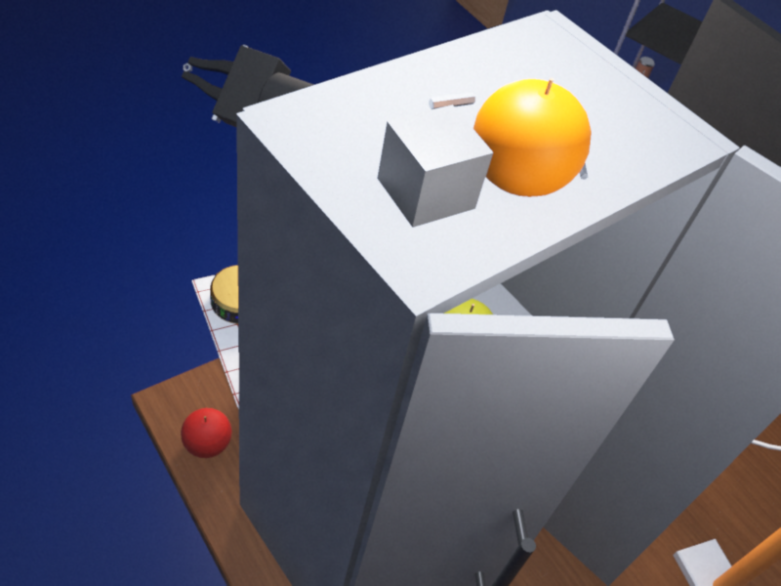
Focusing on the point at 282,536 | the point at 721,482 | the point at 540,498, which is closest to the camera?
the point at 540,498

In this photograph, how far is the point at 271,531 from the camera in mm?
873

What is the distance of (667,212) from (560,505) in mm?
439

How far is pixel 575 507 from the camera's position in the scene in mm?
912

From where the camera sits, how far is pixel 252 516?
3.015 ft

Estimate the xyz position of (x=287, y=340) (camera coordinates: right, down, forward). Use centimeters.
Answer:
(-7.7, 3.5, 59.7)

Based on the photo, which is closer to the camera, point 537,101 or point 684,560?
point 537,101

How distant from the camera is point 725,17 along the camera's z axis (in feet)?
3.78

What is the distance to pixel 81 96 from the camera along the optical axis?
2366 mm

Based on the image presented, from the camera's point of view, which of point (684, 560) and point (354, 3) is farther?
point (354, 3)

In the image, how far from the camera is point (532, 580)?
94.2 cm

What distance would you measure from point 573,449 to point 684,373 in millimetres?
210

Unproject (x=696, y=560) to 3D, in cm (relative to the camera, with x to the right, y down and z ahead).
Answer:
(37.1, 32.4, 97.2)

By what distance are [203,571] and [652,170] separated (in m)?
1.30

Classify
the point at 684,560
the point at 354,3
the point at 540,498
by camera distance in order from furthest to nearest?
the point at 354,3
the point at 684,560
the point at 540,498

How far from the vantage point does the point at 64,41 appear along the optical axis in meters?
2.52

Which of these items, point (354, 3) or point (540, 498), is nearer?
point (540, 498)

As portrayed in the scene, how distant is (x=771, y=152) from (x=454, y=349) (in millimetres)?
931

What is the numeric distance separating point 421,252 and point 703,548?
2.380 feet

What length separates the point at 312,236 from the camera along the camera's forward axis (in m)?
0.49

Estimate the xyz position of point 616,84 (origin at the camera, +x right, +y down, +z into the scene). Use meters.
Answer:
(0.167, -0.154, 0.591)

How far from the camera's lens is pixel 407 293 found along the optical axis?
434 millimetres

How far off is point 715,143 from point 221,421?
0.64m
